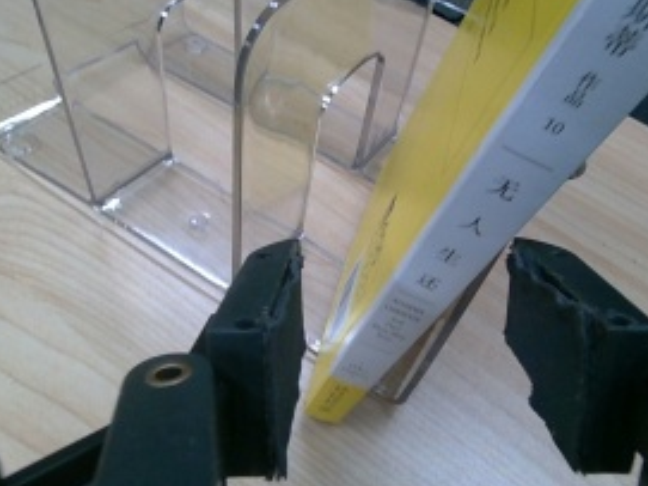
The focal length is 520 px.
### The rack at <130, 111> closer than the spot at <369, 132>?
yes

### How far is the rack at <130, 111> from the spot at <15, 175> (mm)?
69mm

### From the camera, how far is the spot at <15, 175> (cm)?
25.4cm

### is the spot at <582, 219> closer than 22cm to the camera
no

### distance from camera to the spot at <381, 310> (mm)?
126mm

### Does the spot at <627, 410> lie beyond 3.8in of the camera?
no

